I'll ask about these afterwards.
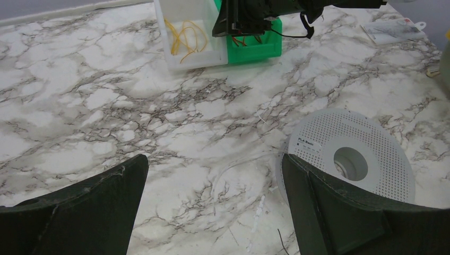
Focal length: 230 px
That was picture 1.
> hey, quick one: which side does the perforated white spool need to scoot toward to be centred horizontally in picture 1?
Left
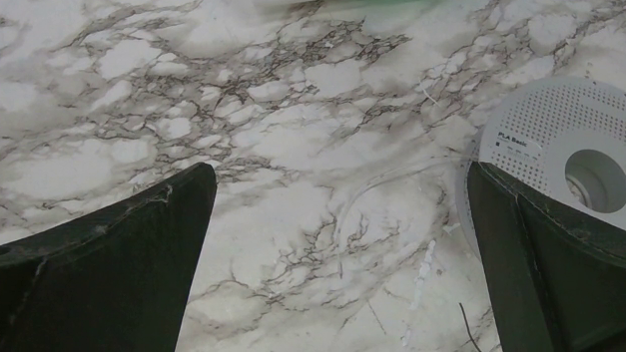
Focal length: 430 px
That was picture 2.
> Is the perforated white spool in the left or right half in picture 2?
Right
